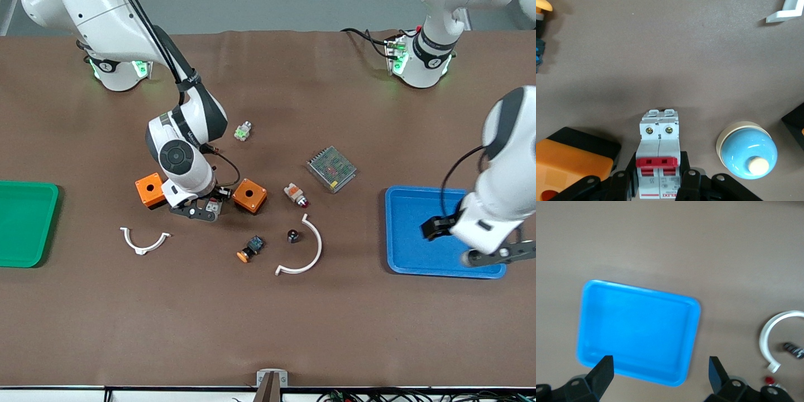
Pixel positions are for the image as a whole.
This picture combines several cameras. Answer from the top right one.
the breaker at (659,158) vs the blue domed button at (747,151) nearer camera: The breaker
the spot at pixel (537,111) vs the spot at pixel (667,185) nearer camera: The spot at pixel (667,185)
the spot at pixel (622,146) vs the spot at pixel (754,159) nearer camera: The spot at pixel (754,159)
